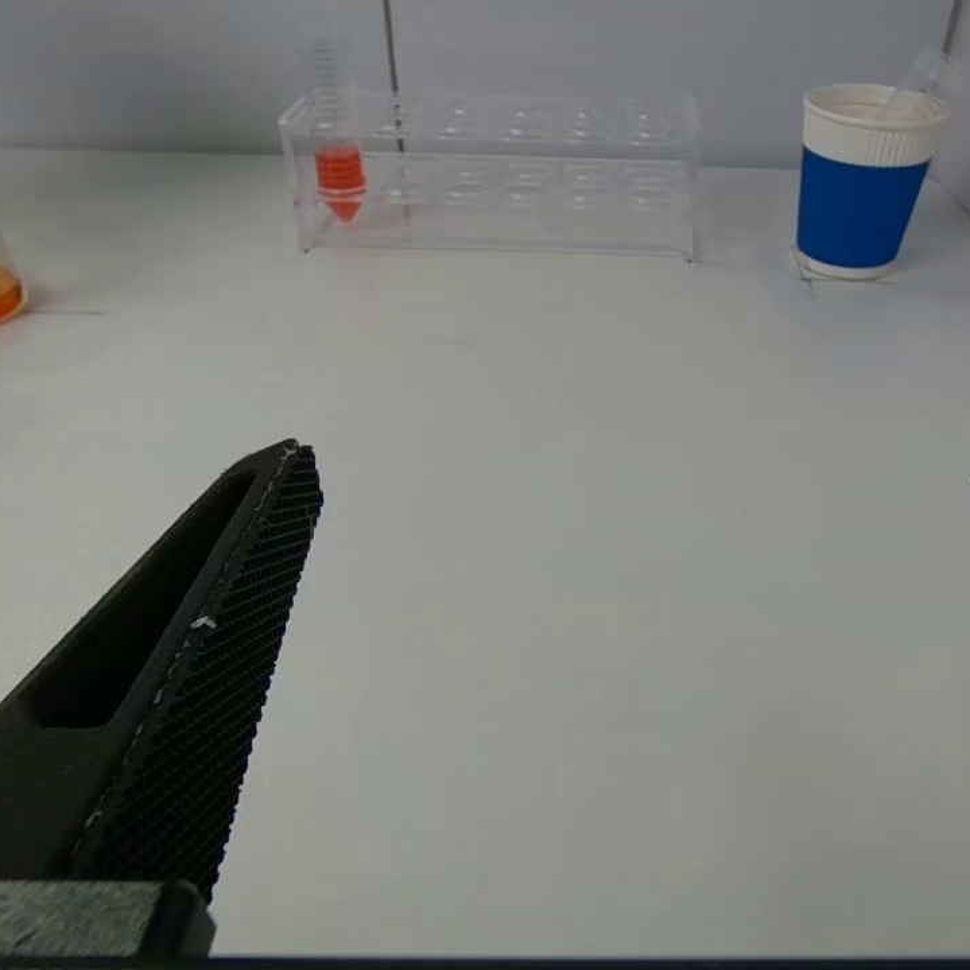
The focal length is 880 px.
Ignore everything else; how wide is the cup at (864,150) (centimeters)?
About 6.3 cm across.

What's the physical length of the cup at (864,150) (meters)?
0.109 m.

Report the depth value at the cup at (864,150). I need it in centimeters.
It's about 45.3 cm away.

